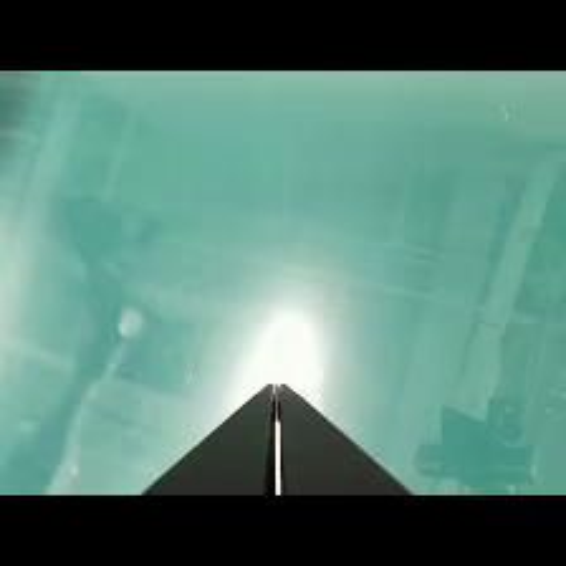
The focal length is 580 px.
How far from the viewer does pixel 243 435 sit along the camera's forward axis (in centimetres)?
12.9

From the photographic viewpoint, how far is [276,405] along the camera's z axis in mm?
150

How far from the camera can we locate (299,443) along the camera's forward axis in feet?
0.412

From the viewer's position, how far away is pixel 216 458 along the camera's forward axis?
118 mm

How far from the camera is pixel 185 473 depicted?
11.2 centimetres

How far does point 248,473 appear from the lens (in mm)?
113

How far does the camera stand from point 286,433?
135mm

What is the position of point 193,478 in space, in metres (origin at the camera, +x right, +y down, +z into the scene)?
(-0.010, 0.031, 0.109)

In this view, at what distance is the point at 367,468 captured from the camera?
0.368ft

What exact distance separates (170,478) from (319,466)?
29 millimetres

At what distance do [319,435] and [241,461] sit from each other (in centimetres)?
2.1

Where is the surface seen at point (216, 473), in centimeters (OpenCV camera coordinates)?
(-0.6, 3.1, 11.1)

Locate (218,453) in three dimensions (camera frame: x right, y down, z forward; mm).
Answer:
(-6, 29, 120)

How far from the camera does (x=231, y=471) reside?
112 millimetres
